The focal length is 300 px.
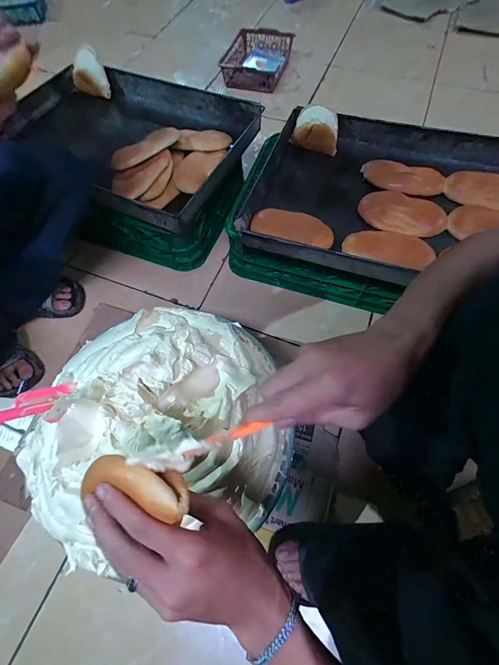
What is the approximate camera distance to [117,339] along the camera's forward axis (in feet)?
1.54

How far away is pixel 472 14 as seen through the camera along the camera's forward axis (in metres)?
1.67

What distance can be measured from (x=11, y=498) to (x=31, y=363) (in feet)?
0.91

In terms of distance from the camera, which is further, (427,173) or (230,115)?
(230,115)

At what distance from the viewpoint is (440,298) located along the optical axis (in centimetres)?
29.3

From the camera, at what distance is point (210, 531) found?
23.5 cm

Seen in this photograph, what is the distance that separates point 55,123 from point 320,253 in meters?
0.89

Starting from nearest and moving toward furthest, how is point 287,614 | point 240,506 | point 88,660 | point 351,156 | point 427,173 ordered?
point 287,614
point 240,506
point 88,660
point 427,173
point 351,156

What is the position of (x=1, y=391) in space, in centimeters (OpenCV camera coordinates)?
(-55.4, 13.2, 66.5)

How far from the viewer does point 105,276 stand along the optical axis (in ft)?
2.73

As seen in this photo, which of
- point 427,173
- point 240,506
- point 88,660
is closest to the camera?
point 240,506

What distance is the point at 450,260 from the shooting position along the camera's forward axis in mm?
342

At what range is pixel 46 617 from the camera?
504 mm

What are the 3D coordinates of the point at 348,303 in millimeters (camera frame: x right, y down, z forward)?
(247, -72, 741)

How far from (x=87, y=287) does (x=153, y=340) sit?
0.49 m

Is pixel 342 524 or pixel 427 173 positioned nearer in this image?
pixel 342 524

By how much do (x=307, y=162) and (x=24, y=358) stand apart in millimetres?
825

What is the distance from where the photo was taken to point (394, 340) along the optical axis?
0.852ft

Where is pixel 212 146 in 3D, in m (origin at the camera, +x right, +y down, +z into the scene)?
(-0.093, -0.465, 0.744)

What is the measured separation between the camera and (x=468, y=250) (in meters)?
0.34

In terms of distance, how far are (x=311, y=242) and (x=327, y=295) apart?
0.15 m

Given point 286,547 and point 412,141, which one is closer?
point 286,547

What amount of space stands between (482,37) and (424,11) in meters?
0.27
